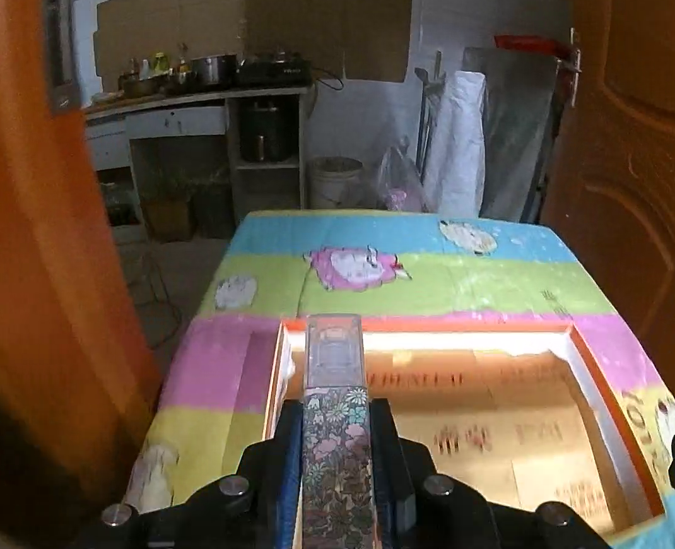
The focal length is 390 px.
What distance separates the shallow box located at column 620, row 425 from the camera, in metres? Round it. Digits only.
0.25

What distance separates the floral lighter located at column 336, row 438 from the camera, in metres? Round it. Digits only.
0.10

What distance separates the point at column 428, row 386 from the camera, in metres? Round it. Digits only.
0.32

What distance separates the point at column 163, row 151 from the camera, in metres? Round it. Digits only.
1.76

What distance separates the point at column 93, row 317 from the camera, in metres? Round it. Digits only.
0.22

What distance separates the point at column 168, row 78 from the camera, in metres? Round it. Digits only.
1.52

